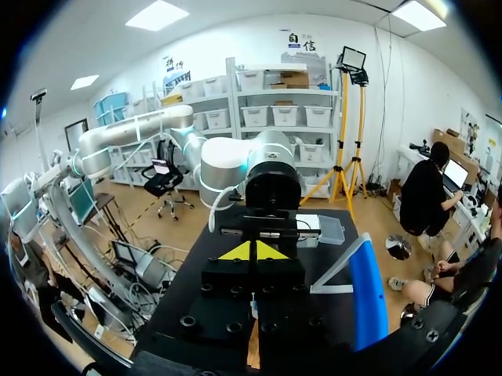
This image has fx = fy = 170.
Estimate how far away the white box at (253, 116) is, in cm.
184.8
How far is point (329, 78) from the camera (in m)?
1.68
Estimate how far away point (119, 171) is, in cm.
289.6
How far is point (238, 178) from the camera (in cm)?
37.1
